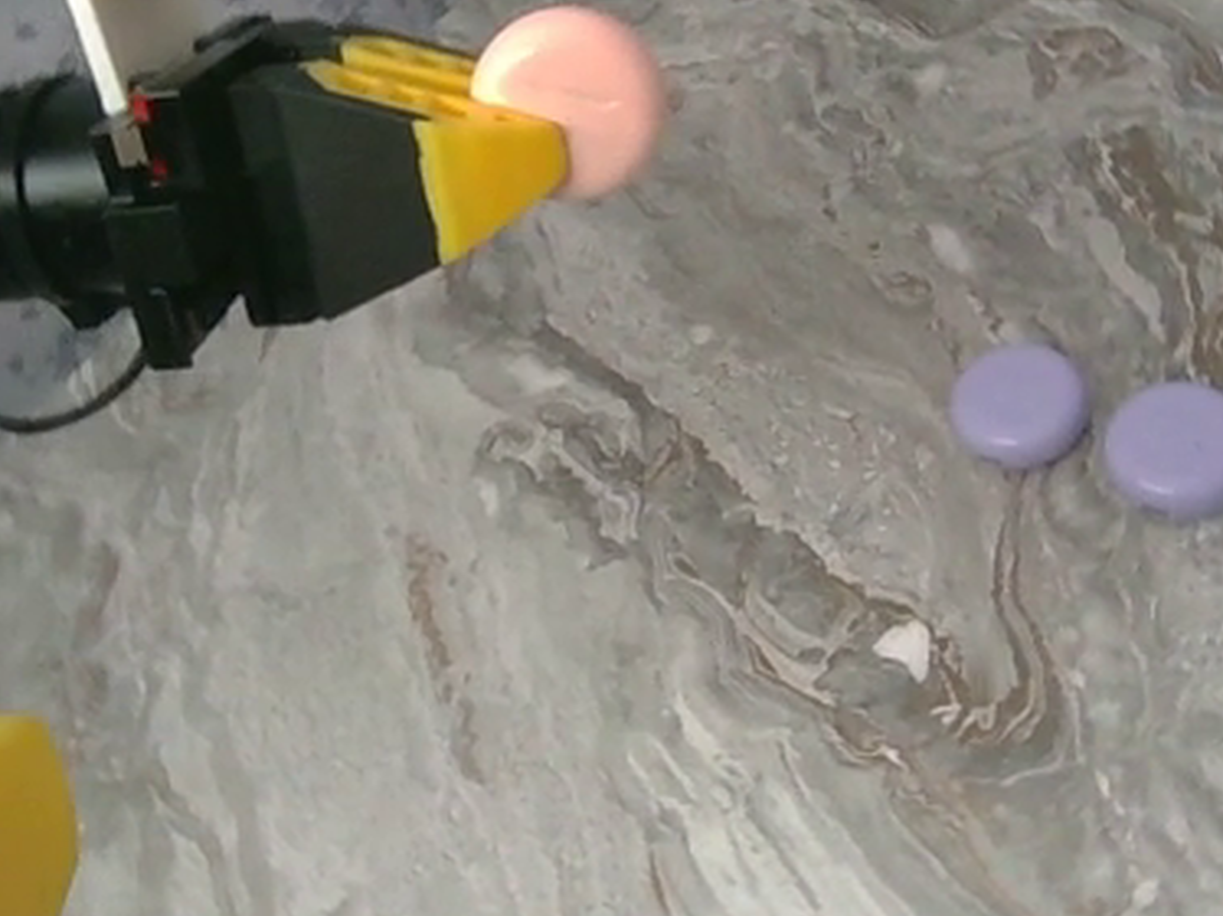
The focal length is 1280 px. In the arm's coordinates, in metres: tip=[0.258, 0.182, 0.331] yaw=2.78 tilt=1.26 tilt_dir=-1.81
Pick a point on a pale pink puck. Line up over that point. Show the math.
Pale pink puck: pixel (570, 67)
Going straight down, the gripper lands: below the picture
Error right in the picture ≈ -0.057 m
Error up in the picture ≈ 0.218 m
Picture right, in the arm's axes = (cos(yaw), sin(yaw)) = (cos(2.78), sin(2.78)) = (-0.935, 0.354)
Picture up, in the arm's axes = (-sin(yaw), cos(yaw)) = (-0.354, -0.935)
Move = error right · picture right + error up · picture up = -0.057 · (-0.935, 0.354) + 0.218 · (-0.354, -0.935) = (-0.024, -0.224) m
New position = tip + move = (0.258, 0.182) + (-0.024, -0.224) = (0.234, -0.042) m
Length of the move = √((-0.024)² + (-0.224)²) = 0.225 m
Lined up already (within 0.02 m)? 0.225 ≥ 0.02, so no
